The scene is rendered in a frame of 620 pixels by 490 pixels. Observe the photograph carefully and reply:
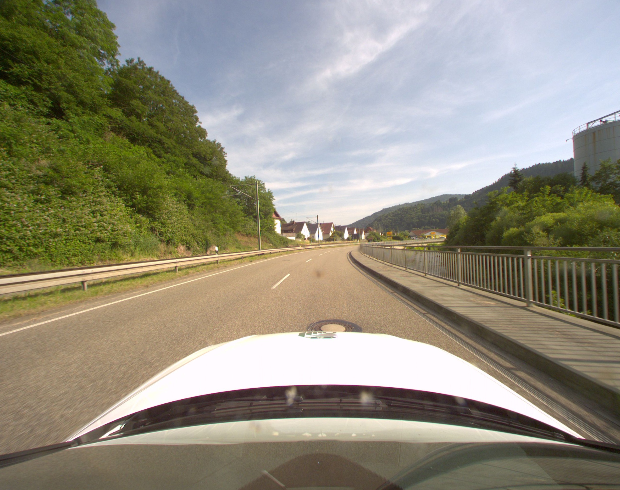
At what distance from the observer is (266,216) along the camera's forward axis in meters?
52.9

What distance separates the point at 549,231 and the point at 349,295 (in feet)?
95.3

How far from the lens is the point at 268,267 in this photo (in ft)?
49.0

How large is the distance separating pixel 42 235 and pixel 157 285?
9349 millimetres

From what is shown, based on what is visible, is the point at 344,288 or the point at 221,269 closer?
the point at 344,288

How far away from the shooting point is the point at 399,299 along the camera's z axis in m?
6.31

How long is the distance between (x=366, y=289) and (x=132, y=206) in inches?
824

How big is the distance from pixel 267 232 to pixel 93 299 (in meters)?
45.1

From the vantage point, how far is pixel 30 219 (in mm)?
11589

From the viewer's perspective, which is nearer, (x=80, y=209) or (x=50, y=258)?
(x=50, y=258)

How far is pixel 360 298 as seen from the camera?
6.45 m

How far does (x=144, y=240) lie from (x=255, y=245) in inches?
946

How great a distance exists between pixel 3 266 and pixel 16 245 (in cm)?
104

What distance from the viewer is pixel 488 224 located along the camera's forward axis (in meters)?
34.9

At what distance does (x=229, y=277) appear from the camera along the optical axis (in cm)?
1072

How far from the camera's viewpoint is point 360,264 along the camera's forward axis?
16.4 metres

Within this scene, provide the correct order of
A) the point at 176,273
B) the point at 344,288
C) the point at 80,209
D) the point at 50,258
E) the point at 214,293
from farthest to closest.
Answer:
the point at 80,209 > the point at 50,258 > the point at 176,273 > the point at 344,288 > the point at 214,293

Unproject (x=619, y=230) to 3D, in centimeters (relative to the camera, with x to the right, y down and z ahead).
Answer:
(2242, -94, 1706)

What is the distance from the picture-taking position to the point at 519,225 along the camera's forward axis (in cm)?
2926

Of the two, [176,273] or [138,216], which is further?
[138,216]

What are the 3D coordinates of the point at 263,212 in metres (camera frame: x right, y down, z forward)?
(-11.54, -7.01, 52.80)

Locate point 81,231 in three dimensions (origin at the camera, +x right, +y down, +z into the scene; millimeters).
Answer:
(-13887, -696, 13864)

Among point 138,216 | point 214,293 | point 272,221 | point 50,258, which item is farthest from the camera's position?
point 272,221
